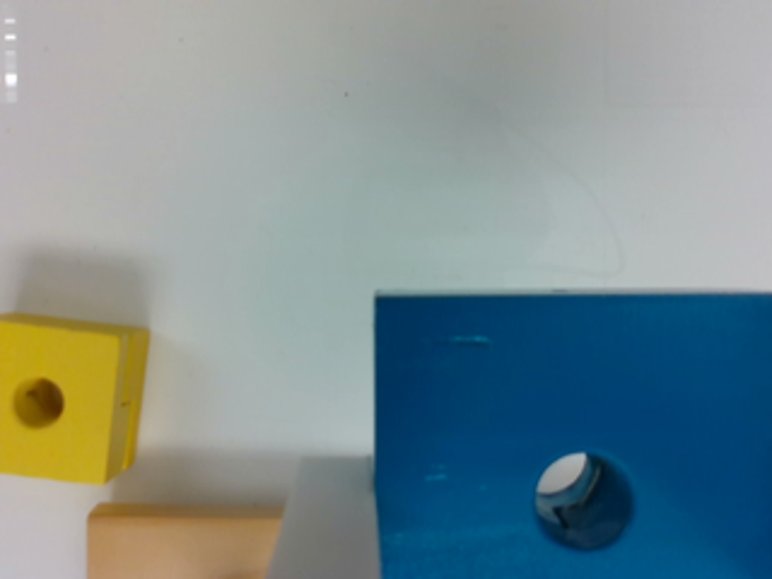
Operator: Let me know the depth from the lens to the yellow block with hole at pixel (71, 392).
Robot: 9.6 in
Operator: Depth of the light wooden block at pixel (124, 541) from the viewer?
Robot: 10.1 in
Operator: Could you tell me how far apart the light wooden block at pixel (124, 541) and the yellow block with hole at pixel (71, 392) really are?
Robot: 2.2 in
